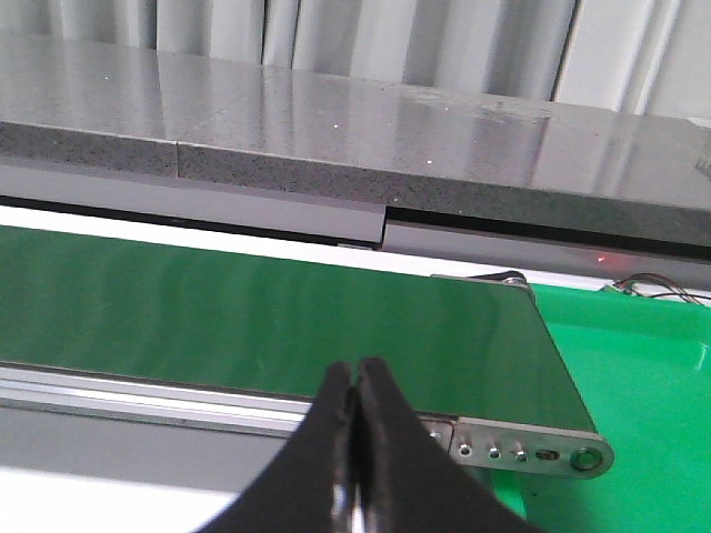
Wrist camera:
Prompt: How far is the green tray located at (644, 376) from my fingertips in cm? A rough figure will do.
Response: 42 cm

